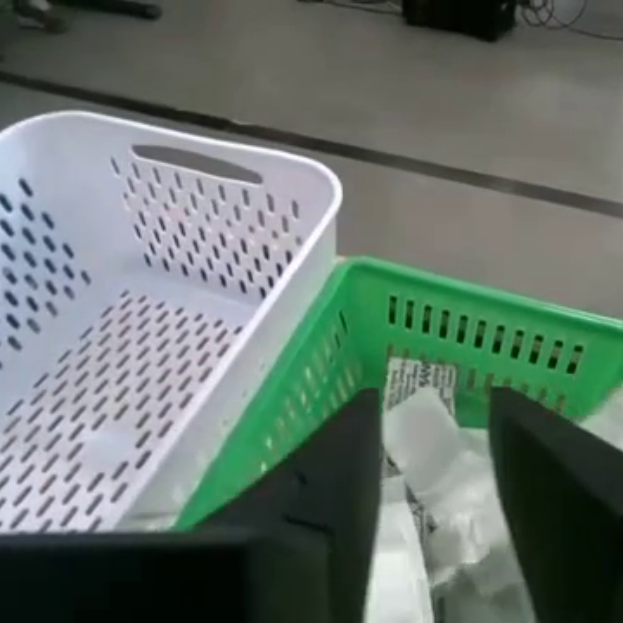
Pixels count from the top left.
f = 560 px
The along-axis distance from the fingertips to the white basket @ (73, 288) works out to 0.157m.
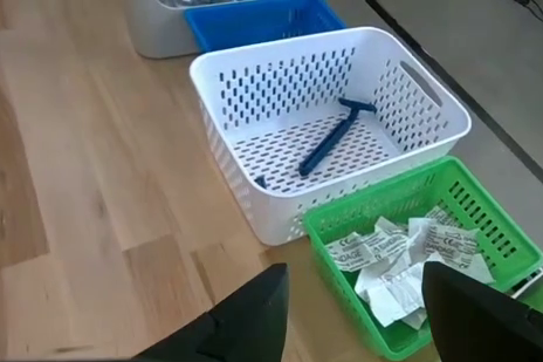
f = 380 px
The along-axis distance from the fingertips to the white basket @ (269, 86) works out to 0.268m.
